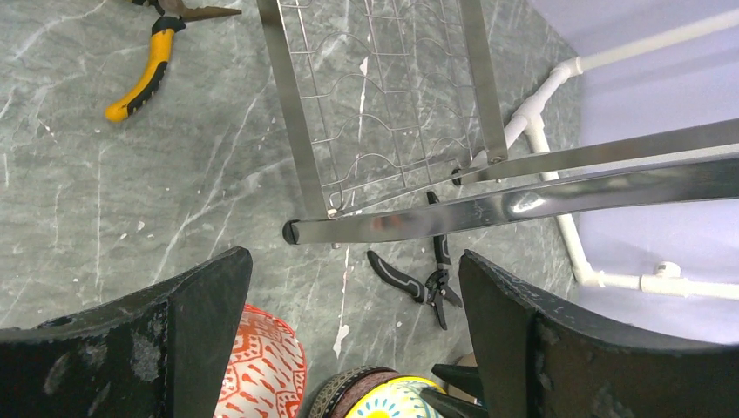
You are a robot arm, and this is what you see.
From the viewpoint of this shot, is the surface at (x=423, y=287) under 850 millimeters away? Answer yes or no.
Yes
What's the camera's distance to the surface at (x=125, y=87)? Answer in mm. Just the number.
273
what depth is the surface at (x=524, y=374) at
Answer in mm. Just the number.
86
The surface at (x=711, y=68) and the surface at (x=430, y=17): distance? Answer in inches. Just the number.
23.9
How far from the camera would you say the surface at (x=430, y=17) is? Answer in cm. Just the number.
50.4
